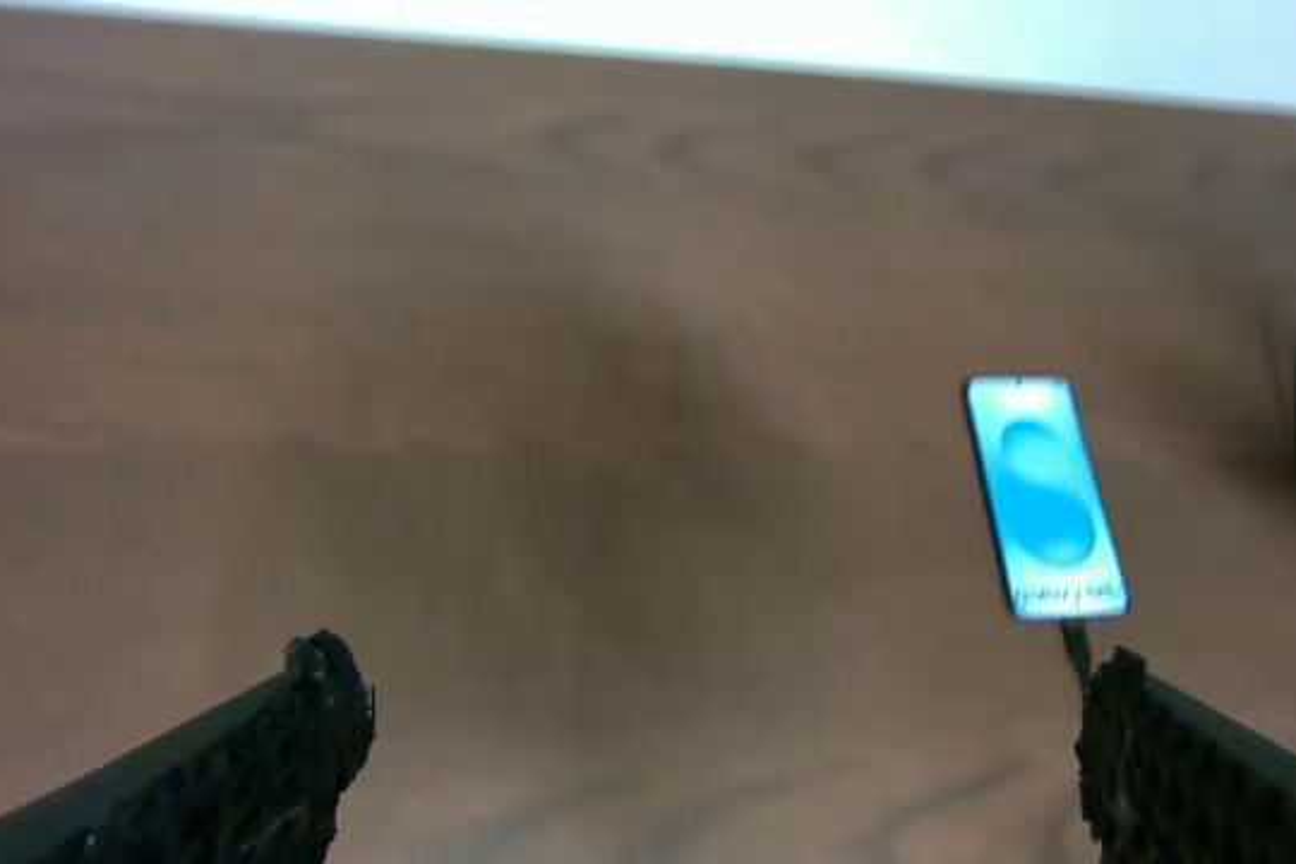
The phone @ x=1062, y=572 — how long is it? 16.0 cm.
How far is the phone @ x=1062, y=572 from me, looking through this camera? 46.7 cm.
